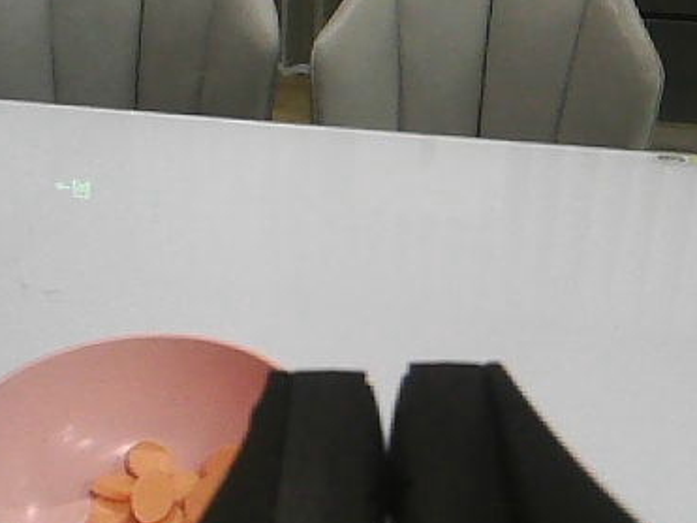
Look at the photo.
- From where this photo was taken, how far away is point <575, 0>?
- 1261 millimetres.
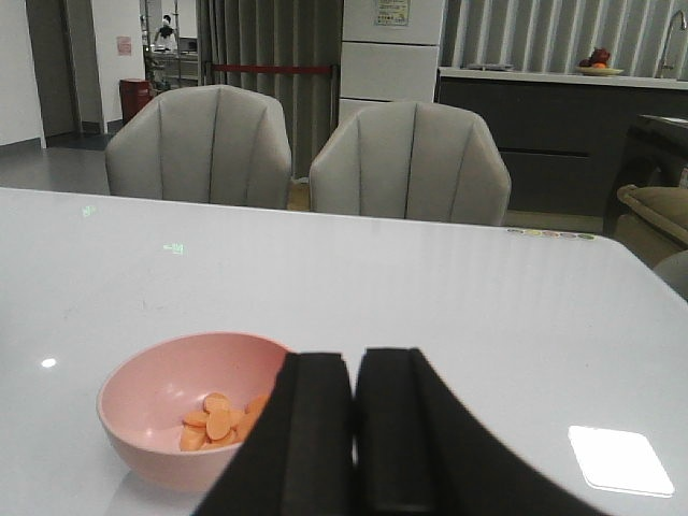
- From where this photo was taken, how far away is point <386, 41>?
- 3046 millimetres.
